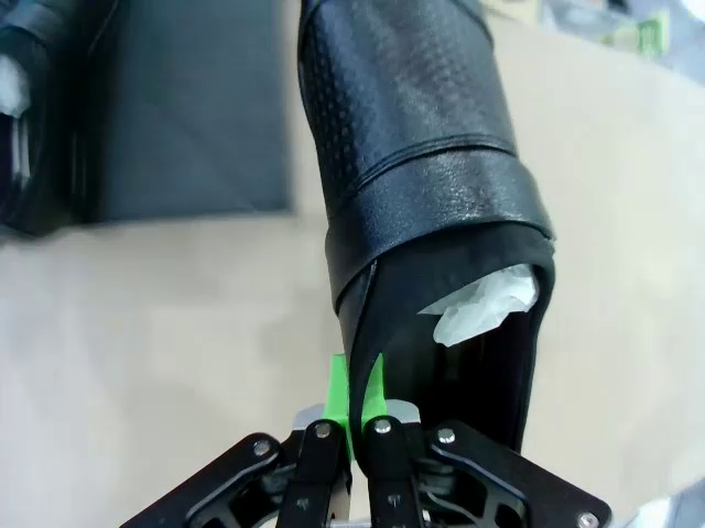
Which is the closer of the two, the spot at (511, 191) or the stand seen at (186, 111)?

The spot at (511, 191).

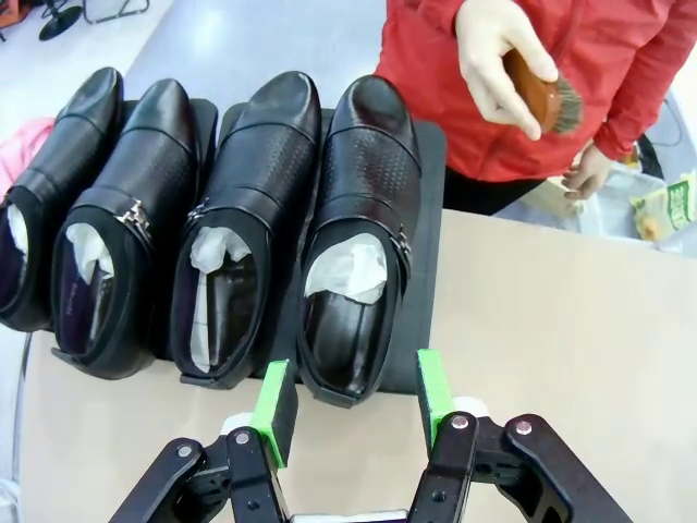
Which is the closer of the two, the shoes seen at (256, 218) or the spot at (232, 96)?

The shoes seen at (256, 218).

